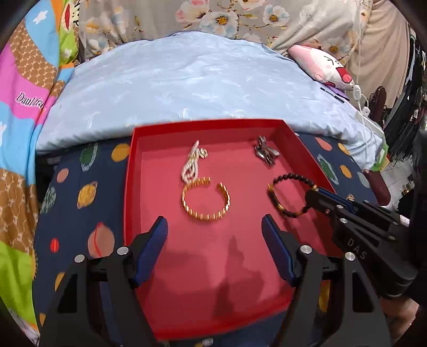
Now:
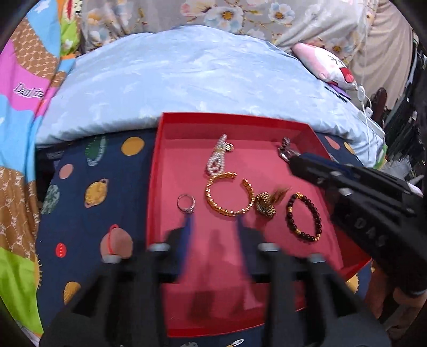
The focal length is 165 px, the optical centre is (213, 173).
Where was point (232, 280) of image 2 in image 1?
[203, 281]
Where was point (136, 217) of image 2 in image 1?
[119, 218]
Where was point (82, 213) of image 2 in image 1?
[74, 213]
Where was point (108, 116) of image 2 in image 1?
[98, 125]
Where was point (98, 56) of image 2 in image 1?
[96, 65]
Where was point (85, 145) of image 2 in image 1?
[80, 152]
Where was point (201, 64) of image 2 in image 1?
[191, 71]
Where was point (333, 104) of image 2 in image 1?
[328, 105]
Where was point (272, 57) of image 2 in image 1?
[268, 60]
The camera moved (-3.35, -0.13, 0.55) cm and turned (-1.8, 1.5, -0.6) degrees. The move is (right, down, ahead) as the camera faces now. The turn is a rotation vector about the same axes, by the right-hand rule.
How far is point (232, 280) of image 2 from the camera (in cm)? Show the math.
Same point in image 1: (203, 281)
Lens distortion: too large to triangulate
Depth by eye ~ 13.9 cm
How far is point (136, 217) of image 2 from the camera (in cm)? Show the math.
Same point in image 1: (119, 218)
Lens distortion: too large to triangulate
Depth by eye ~ 16.5 cm
